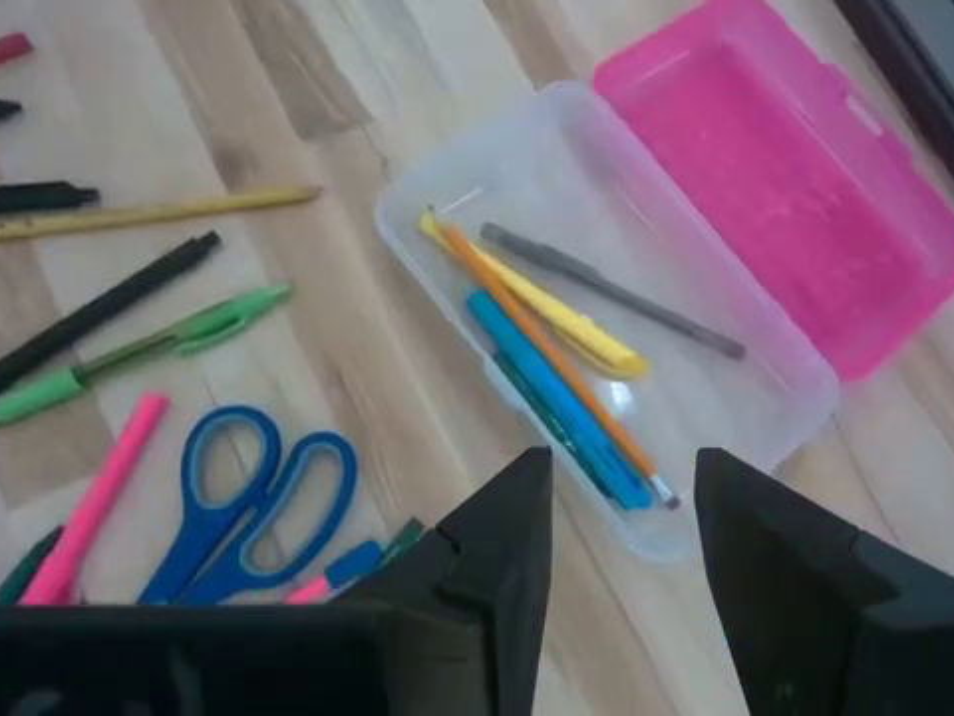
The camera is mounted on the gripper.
Suppose a pointer is wrongly resting on the blue pen at (613, 470) instead of the pink marker at (74, 549). To fix it, should it slide right or left in the picture?
left
Sideways bump of the pink marker at (74, 549) with the gripper: leading edge is right or left, camera view?
left
If the yellow pencil at (96, 219) tows the orange pencil at (454, 237) behind it, which way is the pair heading in the image, right or left?
left
Treated as a south-up map, would the orange pencil at (454, 237) lie to the south of the pink marker at (74, 549)?
yes
Which way, right or left in the camera's view, would the yellow highlighter at (599, 349) move if kicked on the side turned toward the yellow pencil at (96, 219)?
right
To move the orange pencil at (454, 237) onto the spot of the blue pen at (613, 470) by the shortest path, which way does it go in the image, right or left?
right
